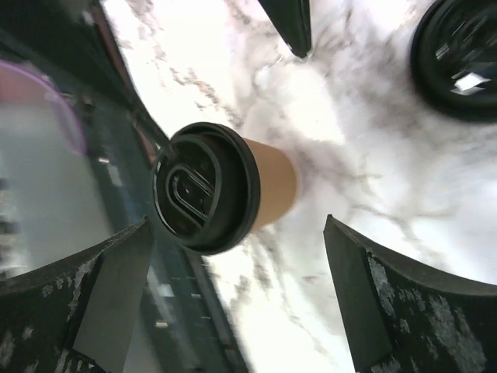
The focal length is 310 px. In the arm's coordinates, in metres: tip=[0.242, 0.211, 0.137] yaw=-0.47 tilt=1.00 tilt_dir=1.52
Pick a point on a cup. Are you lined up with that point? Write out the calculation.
Cup: at (227, 186)
Going straight down, the gripper lands at: (322, 211)
Offset right in the picture ~ -0.020 m
Offset up in the picture ~ 0.021 m
Picture right, in the arm's axes = (cos(yaw), sin(yaw)) = (cos(-0.47), sin(-0.47)) = (0.892, -0.453)
Picture up, in the arm's axes = (-sin(yaw), cos(yaw)) = (0.453, 0.892)
Move = offset right * picture right + offset up * picture up = -0.020 * (0.892, -0.453) + 0.021 * (0.453, 0.892) = (-0.008, 0.028) m
New position = tip + move = (0.242, 0.211) + (-0.008, 0.028) = (0.234, 0.239) m
Distance to move = sqrt((-0.008)**2 + 0.028**2) = 0.029 m
Lined up (within 0.02 m)? 0.029 >= 0.02, so no
